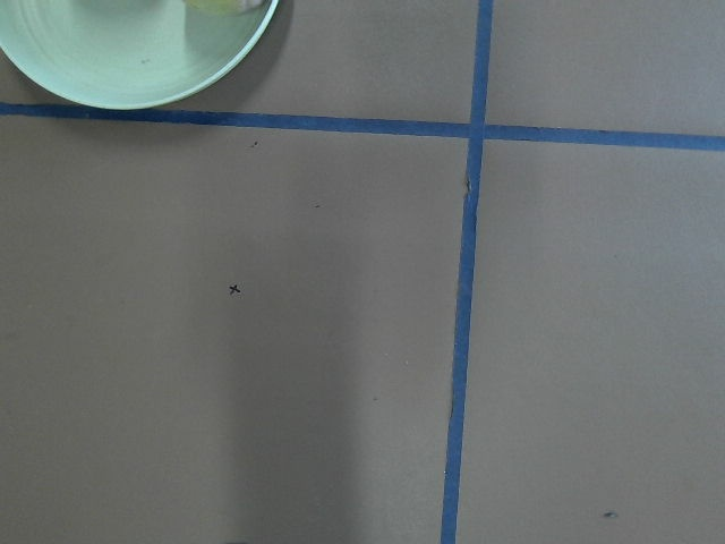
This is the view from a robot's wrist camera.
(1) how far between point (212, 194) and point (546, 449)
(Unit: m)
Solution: about 0.301 m
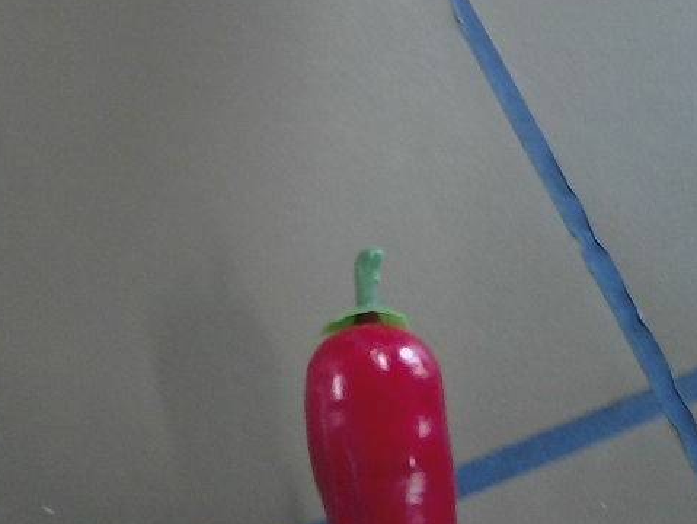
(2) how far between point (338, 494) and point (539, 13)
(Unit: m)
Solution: about 0.228 m
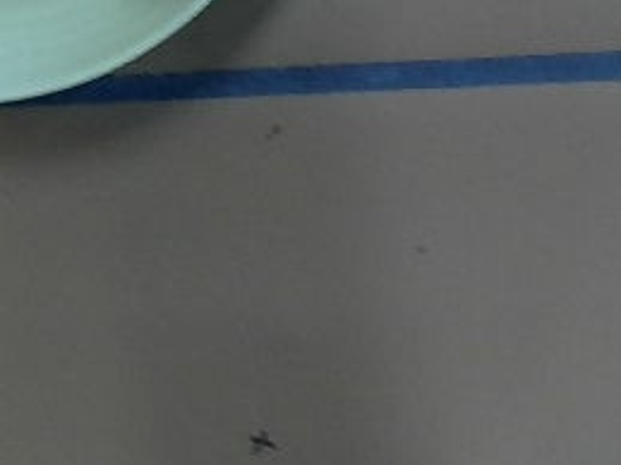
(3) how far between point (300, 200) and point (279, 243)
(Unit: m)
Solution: about 0.017 m
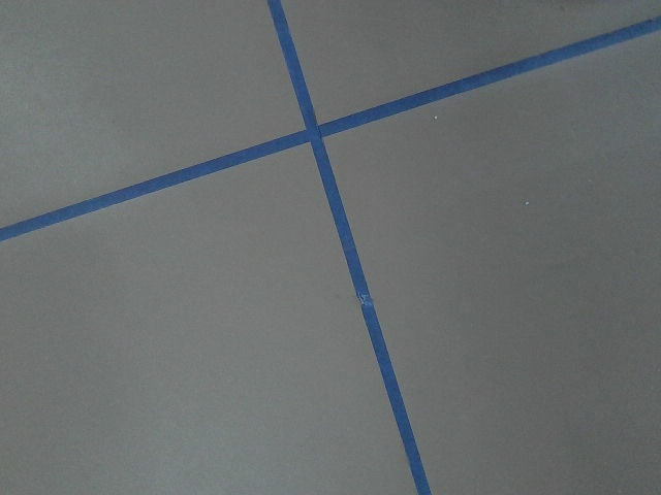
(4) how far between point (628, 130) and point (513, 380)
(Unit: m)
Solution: about 0.208 m
